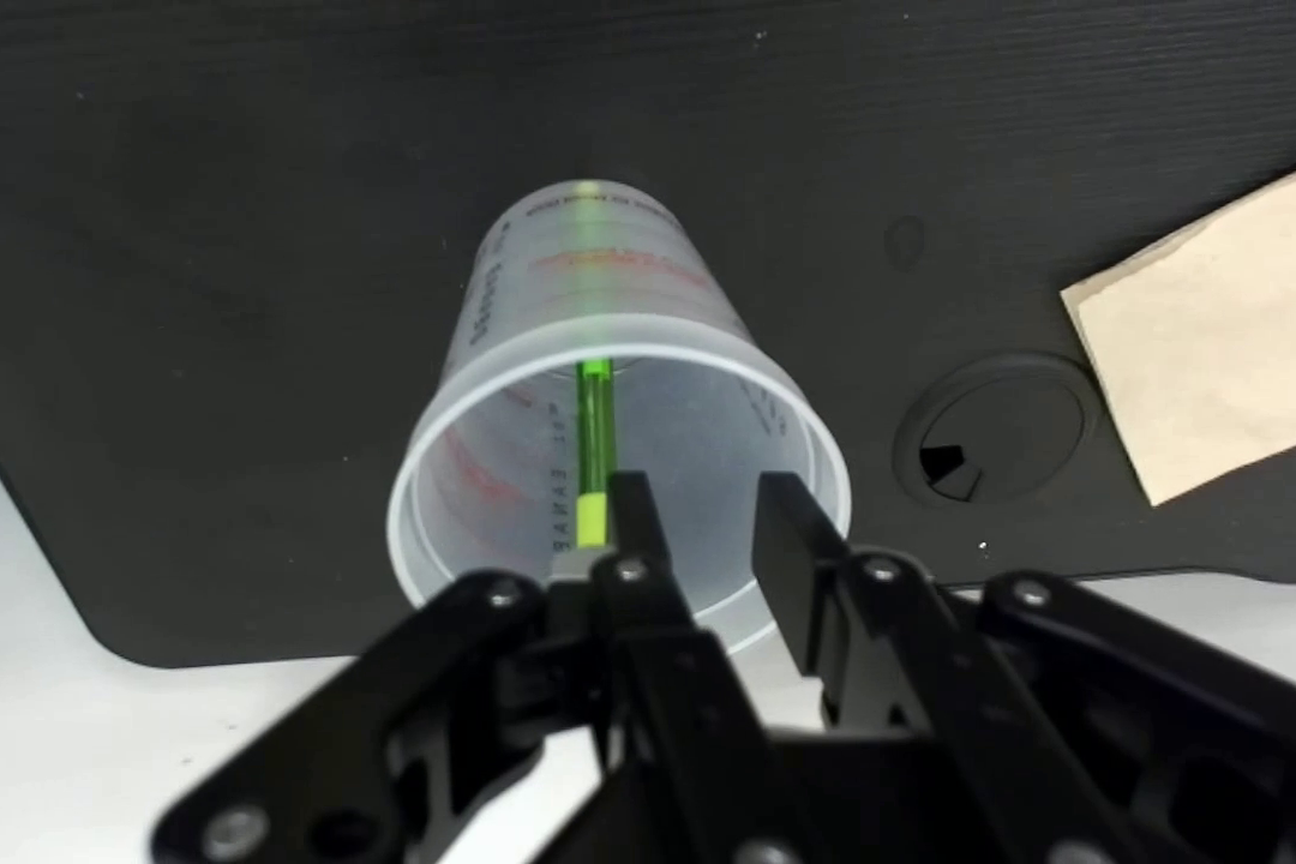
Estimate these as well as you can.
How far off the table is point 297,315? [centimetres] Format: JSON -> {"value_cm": 0.0}
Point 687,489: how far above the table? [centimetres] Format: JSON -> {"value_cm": 6.4}
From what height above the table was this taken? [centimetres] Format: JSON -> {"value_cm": 23.7}
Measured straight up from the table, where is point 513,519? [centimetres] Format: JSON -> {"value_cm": 7.1}
